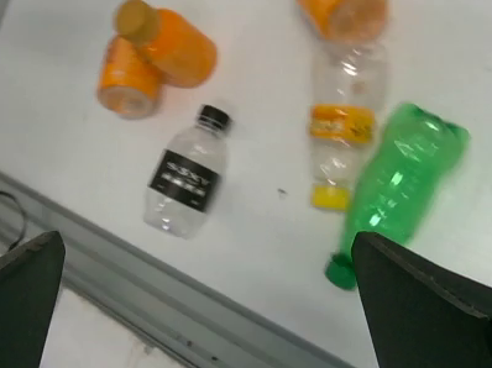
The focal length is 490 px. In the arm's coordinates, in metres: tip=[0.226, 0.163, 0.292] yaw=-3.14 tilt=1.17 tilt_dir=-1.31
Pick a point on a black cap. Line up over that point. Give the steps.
Black cap: pixel (213, 116)
Going straight down, the gripper lands at: (400, 274)
Error right in the picture ~ -0.155 m
Error up in the picture ~ 0.158 m
Picture right, in the arm's axes = (cos(yaw), sin(yaw)) = (cos(-3.14), sin(-3.14)) = (-1.000, -0.002)
Picture up, in the arm's axes = (-sin(yaw), cos(yaw)) = (0.002, -1.000)
Move = error right * picture right + error up * picture up = -0.155 * (-1.000, -0.002) + 0.158 * (0.002, -1.000) = (0.155, -0.158) m
New position = tip + move = (0.226, 0.163) + (0.155, -0.158) = (0.381, 0.005) m
Length of the move = sqrt(0.155**2 + (-0.158)**2) = 0.221 m
Lined up already (within 0.02 m)? 0.221 >= 0.02, so no
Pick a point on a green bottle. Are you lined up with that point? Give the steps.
Green bottle: pixel (422, 145)
Going straight down, the gripper lands at: (400, 274)
Error right in the picture ~ 0.036 m
Error up in the picture ~ 0.090 m
Picture right, in the arm's axes = (cos(yaw), sin(yaw)) = (cos(-3.14), sin(-3.14)) = (-1.000, -0.002)
Picture up, in the arm's axes = (-sin(yaw), cos(yaw)) = (0.002, -1.000)
Move = error right * picture right + error up * picture up = 0.036 * (-1.000, -0.002) + 0.090 * (0.002, -1.000) = (-0.036, -0.090) m
New position = tip + move = (0.226, 0.163) + (-0.036, -0.090) = (0.190, 0.073) m
Length of the move = sqrt((-0.036)**2 + (-0.090)**2) = 0.097 m
Lined up (within 0.02 m)? 0.097 >= 0.02, so no
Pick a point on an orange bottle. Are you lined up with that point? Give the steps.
Orange bottle: pixel (161, 33)
Going straight down, the gripper lands at: (400, 274)
Error right in the picture ~ -0.179 m
Error up in the picture ~ 0.231 m
Picture right, in the arm's axes = (cos(yaw), sin(yaw)) = (cos(-3.14), sin(-3.14)) = (-1.000, -0.002)
Picture up, in the arm's axes = (-sin(yaw), cos(yaw)) = (0.002, -1.000)
Move = error right * picture right + error up * picture up = -0.179 * (-1.000, -0.002) + 0.231 * (0.002, -1.000) = (0.179, -0.231) m
New position = tip + move = (0.226, 0.163) + (0.179, -0.231) = (0.405, -0.068) m
Length of the move = sqrt(0.179**2 + (-0.231)**2) = 0.292 m
Lined up (within 0.02 m)? 0.292 >= 0.02, so no
